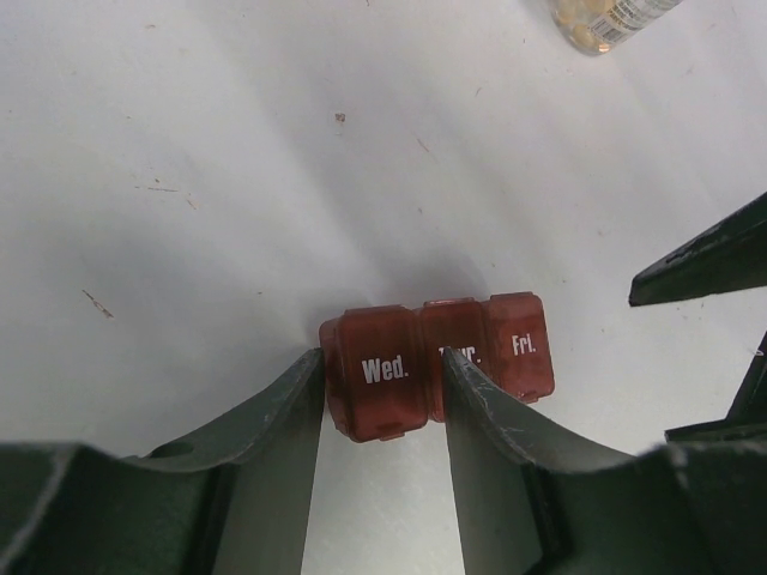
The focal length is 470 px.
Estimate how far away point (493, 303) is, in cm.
16.9
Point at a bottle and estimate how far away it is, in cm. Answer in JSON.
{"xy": [595, 24], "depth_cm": 24.0}
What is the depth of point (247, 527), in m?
0.075
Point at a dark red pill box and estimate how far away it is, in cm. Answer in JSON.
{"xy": [381, 350], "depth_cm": 14.4}
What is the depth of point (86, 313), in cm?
12.9
